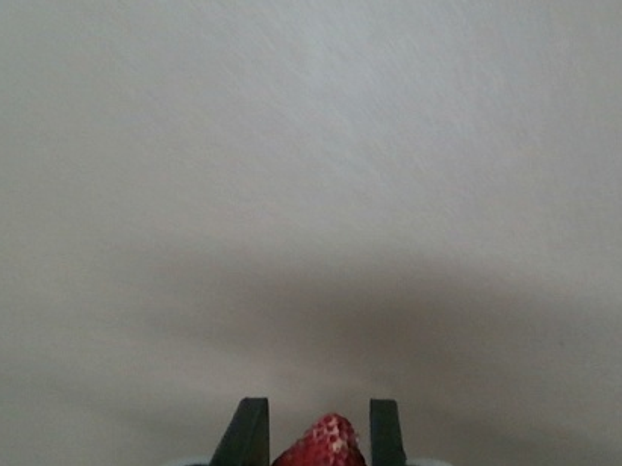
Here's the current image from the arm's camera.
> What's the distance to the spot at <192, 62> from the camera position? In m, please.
Around 0.211 metres.
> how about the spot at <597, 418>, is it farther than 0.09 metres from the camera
Yes.
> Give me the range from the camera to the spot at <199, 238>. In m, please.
Depth: 0.216 metres.
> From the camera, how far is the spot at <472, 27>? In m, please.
About 0.197 metres.
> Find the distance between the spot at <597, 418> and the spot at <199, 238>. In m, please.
It's about 0.157 metres.
